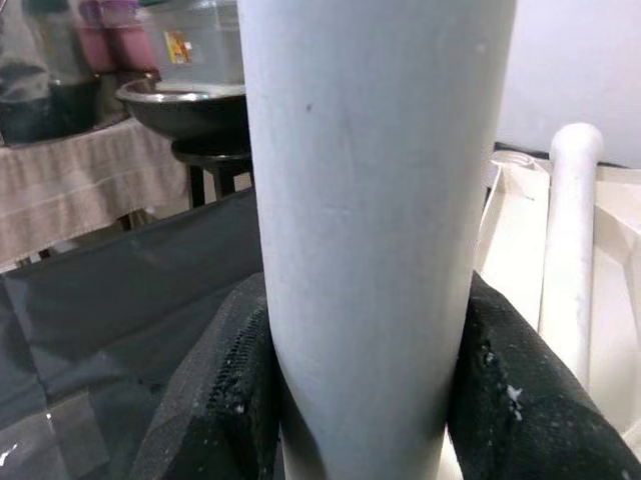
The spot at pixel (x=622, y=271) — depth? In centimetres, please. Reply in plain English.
Relative to the camera, the spot at pixel (x=622, y=271) sits at a depth of 26.5 cm.
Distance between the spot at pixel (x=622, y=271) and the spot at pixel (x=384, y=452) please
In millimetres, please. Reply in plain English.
The 3D distance between the spot at pixel (x=622, y=271) and the spot at pixel (x=384, y=452) comes to 272 mm.
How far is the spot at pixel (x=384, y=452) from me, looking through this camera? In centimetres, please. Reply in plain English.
From where the picture was taken, the spot at pixel (x=384, y=452) is about 6.7 cm away.
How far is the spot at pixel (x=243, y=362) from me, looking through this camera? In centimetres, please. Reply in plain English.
The spot at pixel (x=243, y=362) sits 6.3 cm from the camera.
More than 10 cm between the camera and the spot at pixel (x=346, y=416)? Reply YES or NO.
NO.
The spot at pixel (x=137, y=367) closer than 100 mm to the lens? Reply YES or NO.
NO.
